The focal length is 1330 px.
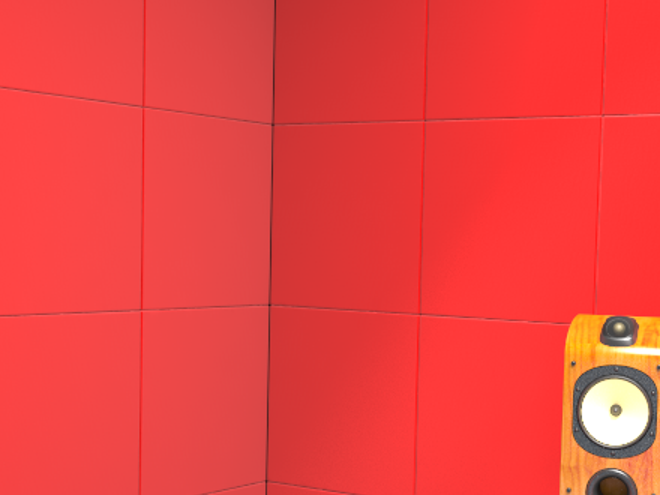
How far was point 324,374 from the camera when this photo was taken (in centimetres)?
363

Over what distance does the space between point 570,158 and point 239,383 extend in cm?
111

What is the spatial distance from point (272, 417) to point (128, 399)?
55 centimetres

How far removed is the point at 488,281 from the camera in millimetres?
3327

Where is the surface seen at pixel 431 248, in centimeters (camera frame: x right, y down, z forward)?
(26, 0, 343)

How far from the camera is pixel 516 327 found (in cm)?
328

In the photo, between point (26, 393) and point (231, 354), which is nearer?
point (26, 393)

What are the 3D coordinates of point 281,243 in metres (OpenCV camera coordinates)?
(-0.13, -0.01, 3.72)

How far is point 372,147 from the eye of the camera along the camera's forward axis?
354 centimetres

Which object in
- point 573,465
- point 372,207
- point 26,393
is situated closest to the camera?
point 573,465

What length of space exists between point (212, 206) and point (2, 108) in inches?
28.0

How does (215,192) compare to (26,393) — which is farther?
(215,192)

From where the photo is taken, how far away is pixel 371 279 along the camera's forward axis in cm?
354

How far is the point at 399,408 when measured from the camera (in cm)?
348

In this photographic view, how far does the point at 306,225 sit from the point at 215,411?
1.85 feet

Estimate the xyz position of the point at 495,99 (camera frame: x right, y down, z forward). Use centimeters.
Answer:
(41, -37, 332)

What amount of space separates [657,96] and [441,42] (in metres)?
0.61

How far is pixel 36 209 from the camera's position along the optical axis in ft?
10.1

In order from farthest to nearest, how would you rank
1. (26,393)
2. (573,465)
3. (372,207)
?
1. (372,207)
2. (26,393)
3. (573,465)

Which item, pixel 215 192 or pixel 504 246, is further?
pixel 215 192

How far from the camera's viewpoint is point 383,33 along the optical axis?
3.52 metres

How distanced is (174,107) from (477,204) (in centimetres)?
80

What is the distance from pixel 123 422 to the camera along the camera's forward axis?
330cm
